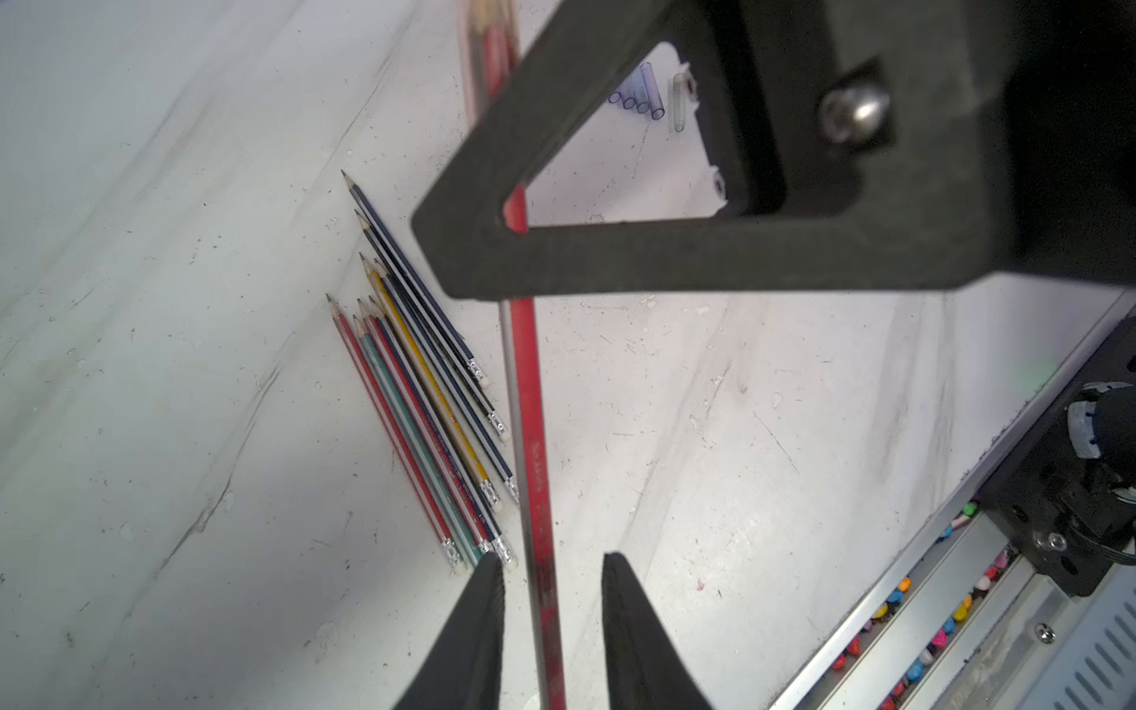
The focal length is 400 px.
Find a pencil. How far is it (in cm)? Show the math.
Location: (439, 526)
Endpoints: (328, 294), (459, 568)
Size in pixels = sqrt((459 - 328)^2 + (568 - 294)^2) = 304 px
Physical size: about 18.6 cm
Distance from the camera = focal length * physical size / size in pixels = 400 * 18.6 / 304 = 24.5 cm
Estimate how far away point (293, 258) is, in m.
0.28
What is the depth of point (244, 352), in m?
0.26
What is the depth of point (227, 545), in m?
0.23
